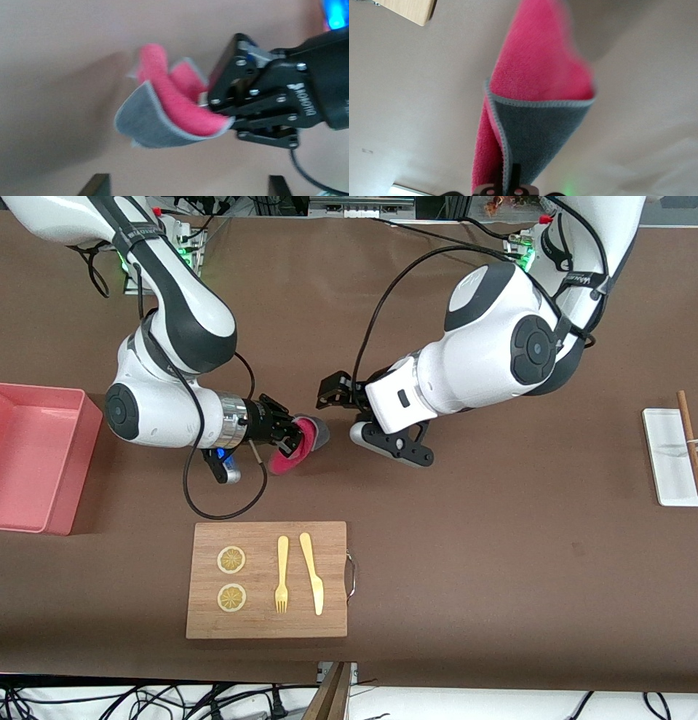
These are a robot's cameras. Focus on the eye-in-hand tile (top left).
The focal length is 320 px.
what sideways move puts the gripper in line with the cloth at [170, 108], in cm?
2.8 centimetres to the left
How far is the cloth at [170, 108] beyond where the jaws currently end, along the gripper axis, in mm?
149 millimetres
